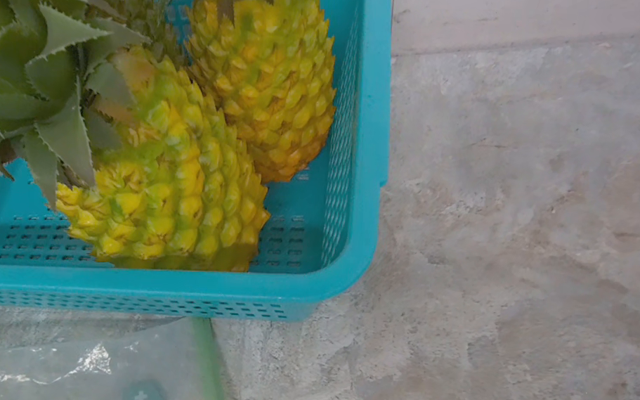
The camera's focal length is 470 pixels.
Taking point (65,171) as the closer one, how much farther is point (205,383)? Measure in centimeters. Number only.

9.1

Taking point (109,156) as the closer one, how much farther is point (414,173)? Measure in centimeters. Number only.

16.0

Taking point (138,147) as the closer one, how much farther is point (14,396)? Measure in centimeters. Number only.

7.0

For the log: distance between point (414,173) and point (14,396)? Measure in centimeters. Number only.

31.8

How far away does point (32,228) sit from the point where this was shot? Measure in centimeters. Number only.

36.7

How far apart, point to point, are point (138,147) and point (109,156)? Measure in centimeters. Number only.

1.3

